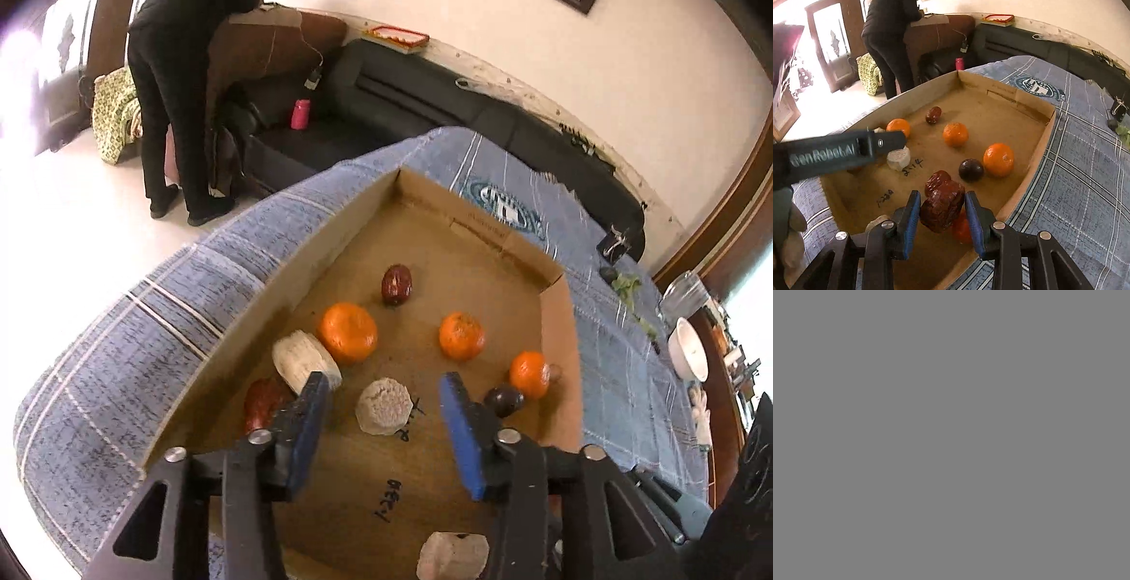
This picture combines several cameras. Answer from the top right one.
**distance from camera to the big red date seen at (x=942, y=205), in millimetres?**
About 104 mm.

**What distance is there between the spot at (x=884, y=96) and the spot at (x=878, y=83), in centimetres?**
About 20.4 cm.

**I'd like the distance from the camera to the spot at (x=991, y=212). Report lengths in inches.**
About 3.5 in.

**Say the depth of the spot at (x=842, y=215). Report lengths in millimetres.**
About 119 mm.

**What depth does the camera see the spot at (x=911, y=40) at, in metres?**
About 1.122 m.

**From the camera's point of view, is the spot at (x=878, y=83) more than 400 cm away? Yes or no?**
No.

